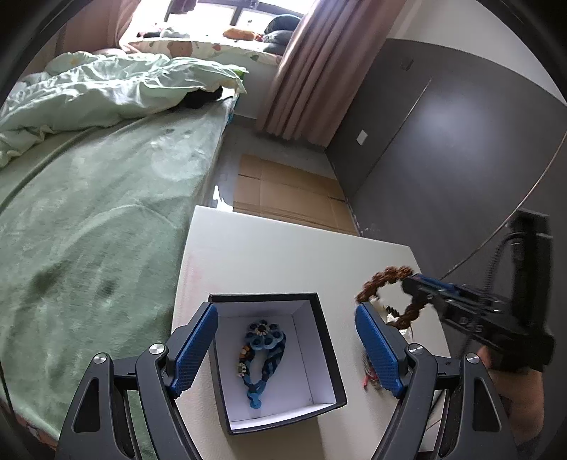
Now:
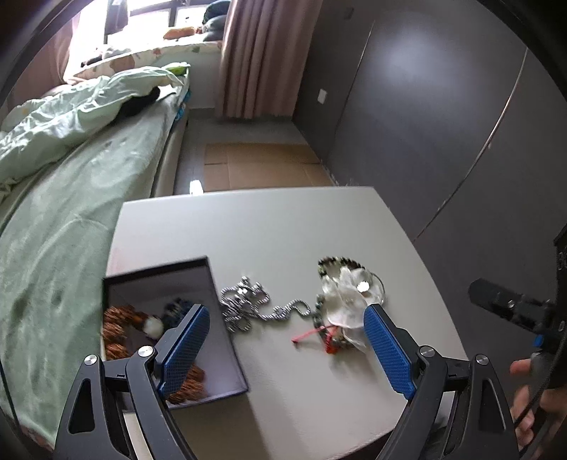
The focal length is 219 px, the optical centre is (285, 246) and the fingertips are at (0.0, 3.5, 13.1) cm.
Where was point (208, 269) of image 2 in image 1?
[310, 303]
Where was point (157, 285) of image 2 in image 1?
[252, 308]
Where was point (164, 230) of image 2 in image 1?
[243, 248]
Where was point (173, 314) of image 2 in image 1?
[262, 334]
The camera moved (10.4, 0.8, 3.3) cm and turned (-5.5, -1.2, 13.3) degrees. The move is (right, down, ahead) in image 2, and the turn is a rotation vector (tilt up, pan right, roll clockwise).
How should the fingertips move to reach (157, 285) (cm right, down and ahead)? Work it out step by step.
In image 1: (252, 308)
Lens distortion: too large to triangulate
Estimated depth ≈ 16.9 cm
Right of the camera ≈ -11.3 cm
Down from the camera ≈ 3.5 cm
From the fingertips = (right, down, depth) - fingertips = (-11.3, 3.5, 16.9) - (0.0, 3.5, 13.1) = (-11.3, 0.0, 3.8) cm
If I closed now, would that point be between the fingertips? no
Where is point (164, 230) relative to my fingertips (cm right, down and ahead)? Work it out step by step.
In image 1: (243, 248)
Lens distortion: too large to triangulate
Estimated depth ≈ 24.4 cm
Right of the camera ≈ -15.2 cm
Down from the camera ≈ -1.9 cm
From the fingertips = (right, down, depth) - fingertips = (-15.2, -1.9, 24.4) - (0.0, 3.5, 13.1) = (-15.2, -5.4, 11.3) cm
If I closed now, would that point be between the fingertips? no
